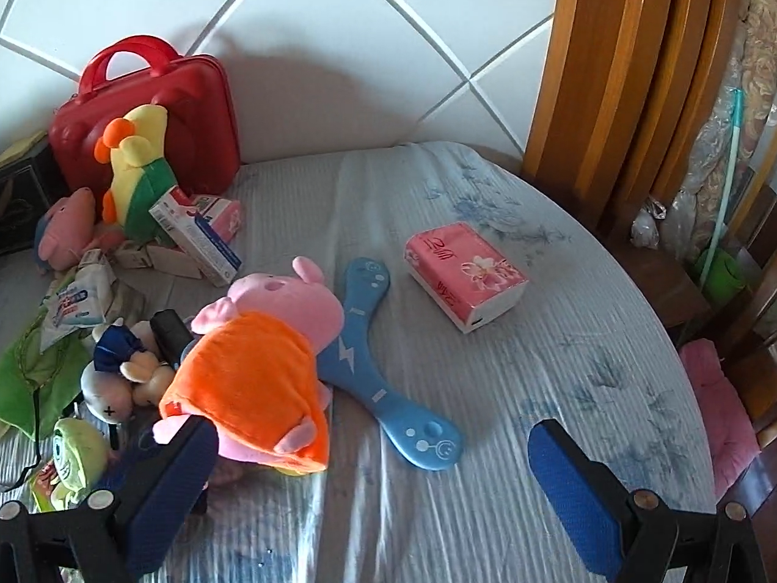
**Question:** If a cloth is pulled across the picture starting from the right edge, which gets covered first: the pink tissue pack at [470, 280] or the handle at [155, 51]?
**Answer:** the pink tissue pack

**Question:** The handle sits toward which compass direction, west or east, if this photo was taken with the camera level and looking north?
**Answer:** west

